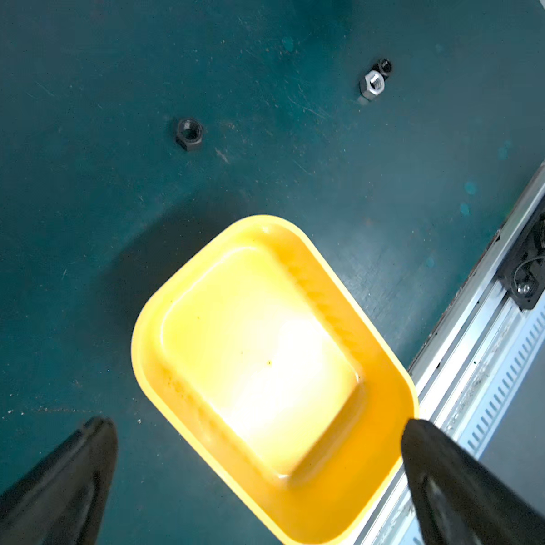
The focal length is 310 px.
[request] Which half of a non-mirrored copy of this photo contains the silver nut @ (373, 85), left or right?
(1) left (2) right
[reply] (2) right
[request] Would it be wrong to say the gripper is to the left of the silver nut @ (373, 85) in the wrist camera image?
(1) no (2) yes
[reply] (1) no
